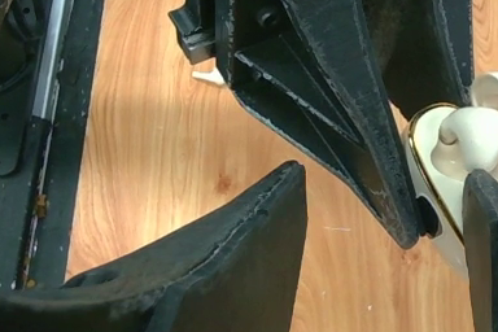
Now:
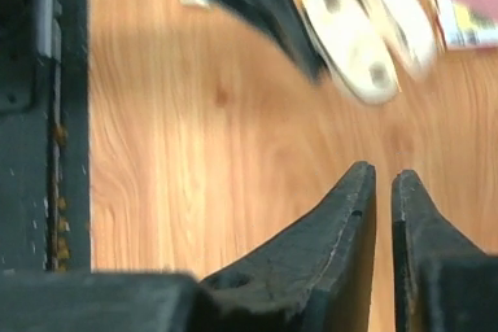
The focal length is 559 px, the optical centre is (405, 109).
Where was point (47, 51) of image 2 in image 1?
[42, 112]
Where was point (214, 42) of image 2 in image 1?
[223, 121]
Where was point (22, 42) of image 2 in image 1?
[17, 100]
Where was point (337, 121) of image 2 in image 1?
[343, 222]
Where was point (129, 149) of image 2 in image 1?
[115, 231]
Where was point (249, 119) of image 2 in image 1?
hidden
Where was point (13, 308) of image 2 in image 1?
on the gripper
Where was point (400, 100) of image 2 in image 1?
hidden
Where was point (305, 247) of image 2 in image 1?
on the gripper
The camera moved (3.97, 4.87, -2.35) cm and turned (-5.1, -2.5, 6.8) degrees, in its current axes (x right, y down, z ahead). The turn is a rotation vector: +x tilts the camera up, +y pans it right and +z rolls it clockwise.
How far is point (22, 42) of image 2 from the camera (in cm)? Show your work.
In image 1: (17, 100)
Lens distortion: too large to triangulate
Depth by eye ≈ 49.5 cm
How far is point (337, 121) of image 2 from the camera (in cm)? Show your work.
In image 1: (343, 222)
Lens distortion: small
With the camera's turn undone = (343, 222) rotated by (5.1, 2.5, -6.8) degrees = (379, 176)
Disparity in y = 176 − 121 = 55 px
Pixels from centre = 176 − 109 = 67 px
Depth = (focal length × move down − pixels from centre × move ahead) / disparity = (559 × 4.87 − 67 × (-2.35)) / 55 = (2722.33 − (-157.45)) / 55 = 2879.78 / 55 = 52.4 cm
